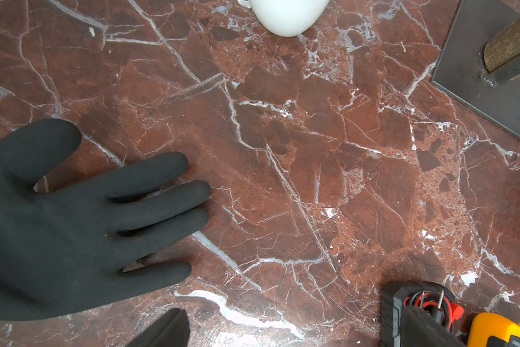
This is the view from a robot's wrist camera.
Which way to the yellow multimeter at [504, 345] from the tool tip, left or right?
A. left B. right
B

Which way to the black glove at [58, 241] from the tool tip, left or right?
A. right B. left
B

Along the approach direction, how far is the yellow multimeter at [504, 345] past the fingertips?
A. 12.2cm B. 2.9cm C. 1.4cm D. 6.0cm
D

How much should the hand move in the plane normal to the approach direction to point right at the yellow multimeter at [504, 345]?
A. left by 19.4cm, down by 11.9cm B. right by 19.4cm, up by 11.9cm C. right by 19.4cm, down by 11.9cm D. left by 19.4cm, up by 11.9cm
C

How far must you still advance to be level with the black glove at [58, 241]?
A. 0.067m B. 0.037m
A

